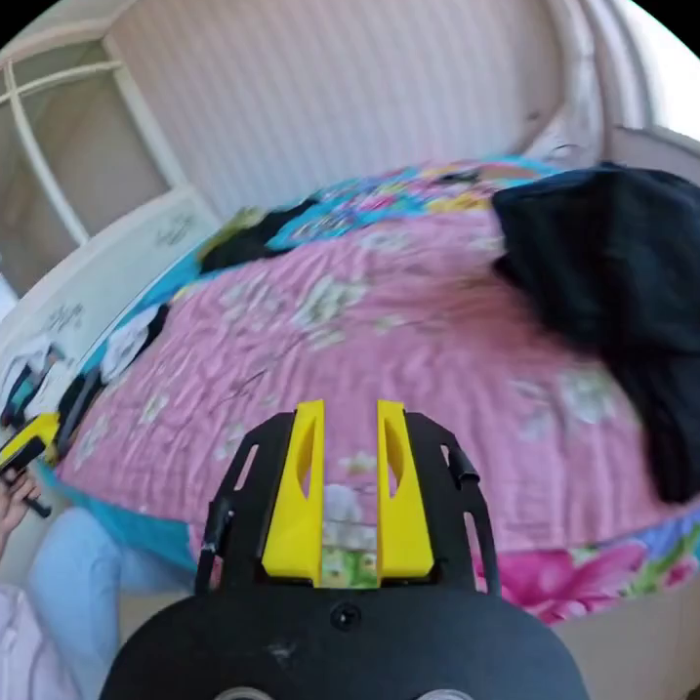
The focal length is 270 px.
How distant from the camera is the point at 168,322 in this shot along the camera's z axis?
3.135 feet

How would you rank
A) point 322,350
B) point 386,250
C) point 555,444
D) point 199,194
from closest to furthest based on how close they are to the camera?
point 555,444 → point 322,350 → point 386,250 → point 199,194

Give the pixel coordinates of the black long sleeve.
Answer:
(649, 305)

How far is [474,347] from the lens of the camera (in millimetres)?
397

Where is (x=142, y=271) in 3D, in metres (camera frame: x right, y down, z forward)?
(-1.368, -0.582, 1.514)

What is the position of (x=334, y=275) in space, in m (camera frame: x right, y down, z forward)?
(-0.040, -0.195, 0.715)

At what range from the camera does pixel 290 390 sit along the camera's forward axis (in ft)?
1.494

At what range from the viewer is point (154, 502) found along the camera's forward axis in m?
0.375

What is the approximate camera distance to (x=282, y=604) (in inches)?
1.46

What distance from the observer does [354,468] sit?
313mm

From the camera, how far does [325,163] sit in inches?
71.93

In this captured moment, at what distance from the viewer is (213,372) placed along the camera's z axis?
59.1 centimetres

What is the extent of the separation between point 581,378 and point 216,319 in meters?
0.885

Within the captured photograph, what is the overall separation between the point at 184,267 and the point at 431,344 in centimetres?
175.3

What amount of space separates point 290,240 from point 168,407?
0.857 metres

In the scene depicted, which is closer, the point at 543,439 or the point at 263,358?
the point at 543,439

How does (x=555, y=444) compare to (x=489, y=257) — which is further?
(x=489, y=257)

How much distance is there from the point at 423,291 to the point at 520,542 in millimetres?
464
